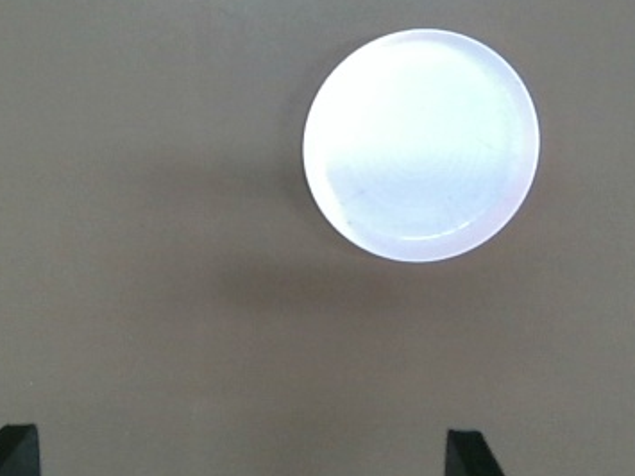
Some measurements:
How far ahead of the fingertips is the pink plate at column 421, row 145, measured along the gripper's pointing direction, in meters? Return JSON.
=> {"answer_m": 0.403}
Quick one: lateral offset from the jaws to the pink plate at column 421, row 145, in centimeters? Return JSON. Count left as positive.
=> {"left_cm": -11.7}
